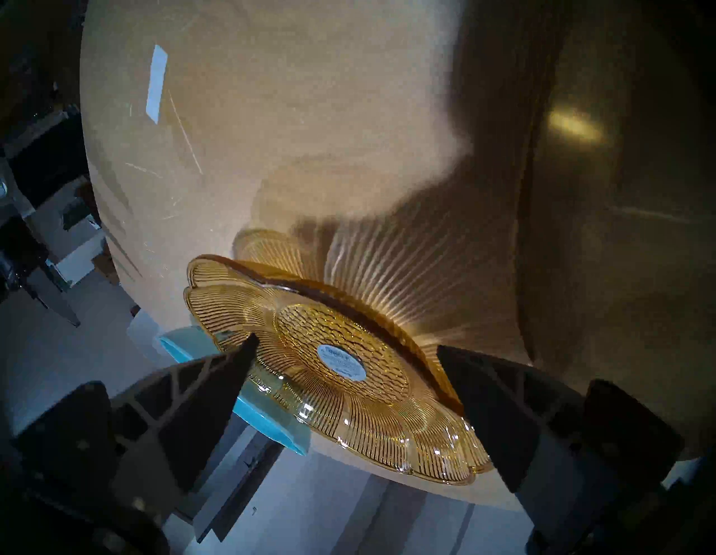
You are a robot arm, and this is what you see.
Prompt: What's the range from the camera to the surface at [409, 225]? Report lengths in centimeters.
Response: 9.6 centimeters

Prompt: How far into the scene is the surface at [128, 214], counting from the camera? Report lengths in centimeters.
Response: 23.9 centimeters

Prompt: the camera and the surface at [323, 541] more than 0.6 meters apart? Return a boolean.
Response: true

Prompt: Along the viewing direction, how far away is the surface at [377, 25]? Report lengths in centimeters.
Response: 6.1 centimeters

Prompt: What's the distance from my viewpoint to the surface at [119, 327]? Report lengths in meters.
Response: 2.970 meters

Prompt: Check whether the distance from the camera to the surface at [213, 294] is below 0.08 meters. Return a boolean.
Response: false

